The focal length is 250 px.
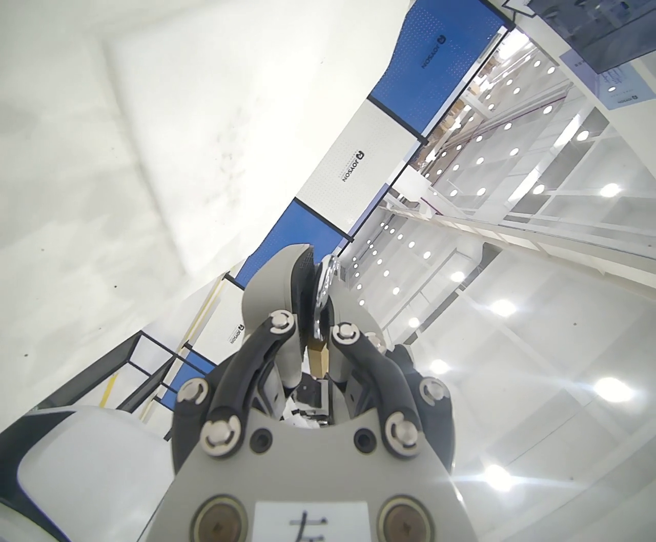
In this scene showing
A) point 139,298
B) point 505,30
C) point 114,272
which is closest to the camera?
point 114,272

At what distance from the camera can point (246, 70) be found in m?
0.156

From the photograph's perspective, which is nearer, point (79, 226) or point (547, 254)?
point (79, 226)

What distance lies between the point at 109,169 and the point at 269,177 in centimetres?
24.4

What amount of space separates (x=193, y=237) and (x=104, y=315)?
0.111 meters

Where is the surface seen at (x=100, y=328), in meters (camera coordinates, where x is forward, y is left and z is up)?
(0.226, 0.211, -0.054)

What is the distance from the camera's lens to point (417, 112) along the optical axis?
276.0 cm

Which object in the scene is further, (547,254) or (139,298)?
(547,254)

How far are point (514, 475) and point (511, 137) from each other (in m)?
11.742

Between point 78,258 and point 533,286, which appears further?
point 533,286

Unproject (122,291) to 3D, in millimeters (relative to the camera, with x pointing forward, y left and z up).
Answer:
(217, 179, -17)

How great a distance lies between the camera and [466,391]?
8131 millimetres

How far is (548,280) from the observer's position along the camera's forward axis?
7.666 meters

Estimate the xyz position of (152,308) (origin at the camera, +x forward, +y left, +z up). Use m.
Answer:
(0.314, 0.218, -0.047)

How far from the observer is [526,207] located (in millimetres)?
8361

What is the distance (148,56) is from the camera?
0.321 feet

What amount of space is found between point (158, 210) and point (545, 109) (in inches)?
516.71

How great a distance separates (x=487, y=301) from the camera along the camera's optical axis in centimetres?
884.3

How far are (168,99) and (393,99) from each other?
3393 mm

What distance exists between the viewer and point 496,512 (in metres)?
6.181

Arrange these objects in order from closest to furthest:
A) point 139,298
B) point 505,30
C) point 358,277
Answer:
point 139,298 → point 505,30 → point 358,277

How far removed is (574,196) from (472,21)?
7.970 meters

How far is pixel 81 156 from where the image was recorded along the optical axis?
0.103 meters
